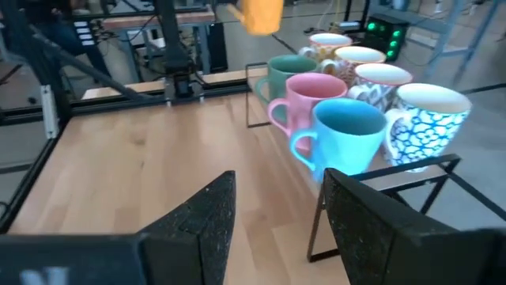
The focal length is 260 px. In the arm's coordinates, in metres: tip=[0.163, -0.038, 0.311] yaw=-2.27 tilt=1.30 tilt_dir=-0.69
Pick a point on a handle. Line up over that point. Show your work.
Handle: at (303, 133)
Going straight down, the gripper lands: below the picture
Gap right in the picture ≈ 0.047 m
Gap up in the picture ≈ 0.180 m
Picture right, in the arm's axes = (cos(yaw), sin(yaw)) = (cos(-2.27), sin(-2.27)) = (-0.644, -0.765)
Picture up, in the arm's axes = (-sin(yaw), cos(yaw)) = (0.765, -0.644)
Move = gap right · picture right + gap up · picture up = 0.047 · (-0.644, -0.765) + 0.180 · (0.765, -0.644) = (0.107, -0.152) m
New position = tip + move = (0.163, -0.038) + (0.107, -0.152) = (0.270, -0.190) m
Distance to move = √(0.107² + (-0.152)²) = 0.186 m
Already lined up (within 0.02 m)? 0.186 ≥ 0.02, so no
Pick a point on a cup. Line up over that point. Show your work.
Cup: at (311, 87)
Going straight down, the gripper lands: below the picture
Gap right in the picture ≈ 0.079 m
Gap up in the picture ≈ 0.299 m
Picture right, in the arm's axes = (cos(yaw), sin(yaw)) = (cos(-2.27), sin(-2.27)) = (-0.644, -0.765)
Picture up, in the arm's axes = (-sin(yaw), cos(yaw)) = (0.765, -0.644)
Move = gap right · picture right + gap up · picture up = 0.079 · (-0.644, -0.765) + 0.299 · (0.765, -0.644) = (0.178, -0.253) m
New position = tip + move = (0.163, -0.038) + (0.178, -0.253) = (0.341, -0.291) m
Distance to move = √(0.178² + (-0.253)²) = 0.309 m
Already lined up (within 0.02 m)? 0.309 ≥ 0.02, so no
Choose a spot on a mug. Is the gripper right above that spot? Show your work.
Mug: at (419, 138)
Going straight down, the gripper lands: below the picture
Gap right in the picture ≈ 0.199 m
Gap up in the picture ≈ 0.191 m
Picture right, in the arm's axes = (cos(yaw), sin(yaw)) = (cos(-2.27), sin(-2.27)) = (-0.644, -0.765)
Picture up, in the arm's axes = (-sin(yaw), cos(yaw)) = (0.765, -0.644)
Move = gap right · picture right + gap up · picture up = 0.199 · (-0.644, -0.765) + 0.191 · (0.765, -0.644) = (0.018, -0.275) m
New position = tip + move = (0.163, -0.038) + (0.018, -0.275) = (0.181, -0.313) m
Distance to move = √(0.018² + (-0.275)²) = 0.276 m
Lined up (within 0.02 m)? 0.276 ≥ 0.02, so no
